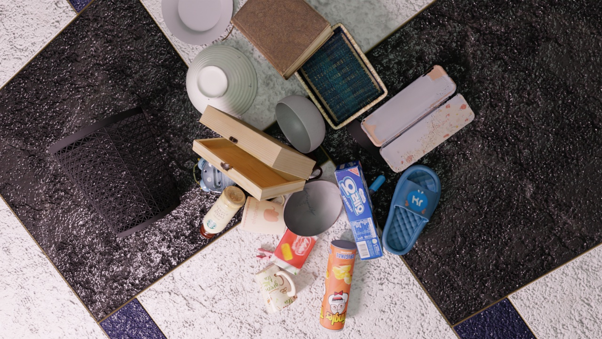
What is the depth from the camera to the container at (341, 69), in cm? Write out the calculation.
Edges: (331, 27), (383, 99)
Physical size across the view ≈ 19.5 cm
Apparent size = sqrt((383 - 331)^2 + (99 - 27)^2) = 89 px
Focal length ≈ 430 px
Distance from the camera = focal length * physical size / apparent size = 430 * 19.5 / 89 = 94.2 cm
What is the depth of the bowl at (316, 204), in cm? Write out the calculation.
Edges: (283, 208), (342, 208)
Physical size across the view ≈ 13.7 cm
Apparent size = 342 - 283 = 59 px
Distance from the camera = focal length * physical size / apparent size = 430 * 13.7 / 59 = 99.8 cm
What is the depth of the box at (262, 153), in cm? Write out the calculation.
Edges: (199, 119), (307, 179)
Physical size across the view ≈ 26.5 cm
Apparent size = sqrt((307 - 199)^2 + (179 - 119)^2) = 124 px
Distance from the camera = focal length * physical size / apparent size = 430 * 26.5 / 124 = 91.9 cm
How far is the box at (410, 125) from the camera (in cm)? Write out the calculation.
Edges: (373, 144), (455, 83)
Physical size across the view ≈ 22.7 cm
Apparent size = sqrt((455 - 373)^2 + (144 - 83)^2) = 102 px
Distance from the camera = focal length * physical size / apparent size = 430 * 22.7 / 102 = 95.7 cm
